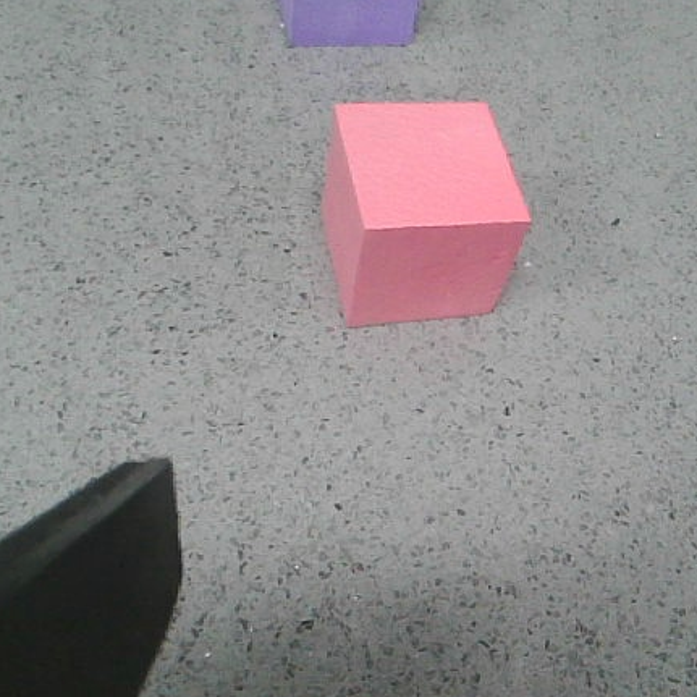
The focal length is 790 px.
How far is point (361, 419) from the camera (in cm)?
28.1
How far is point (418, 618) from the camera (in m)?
0.25
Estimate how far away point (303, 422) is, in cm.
27.6
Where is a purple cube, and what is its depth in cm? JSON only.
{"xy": [346, 7], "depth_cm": 37.5}
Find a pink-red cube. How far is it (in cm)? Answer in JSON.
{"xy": [422, 207], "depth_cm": 26.7}
